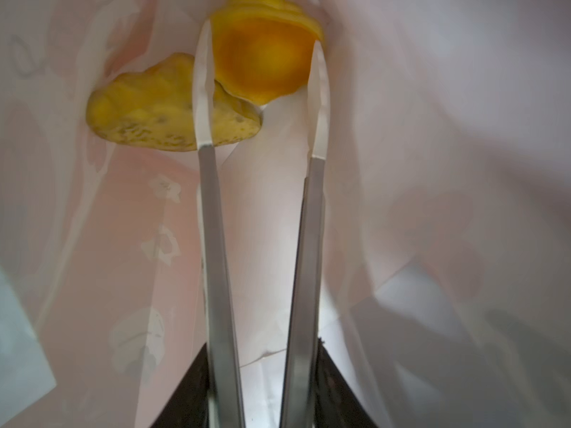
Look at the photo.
For the point at (178, 390) and the point at (287, 92), which is farther from the camera? Answer: the point at (287, 92)
What is the distance between the point at (337, 409) and the point at (318, 401), measured point to point? Roughly is fine. Answer: roughly 1 cm
Estimate the camera's range to the point at (238, 397). Roughly is fine. Answer: roughly 8 cm
How much is the distance from the point at (287, 92) to the point at (305, 371)? Roughly is fine. Answer: roughly 17 cm
depth of the point at (337, 409)
Roughly is fine. Answer: roughly 6 cm
At what distance from the camera does the point at (305, 371) appear? Roughly is fine. Answer: roughly 8 cm
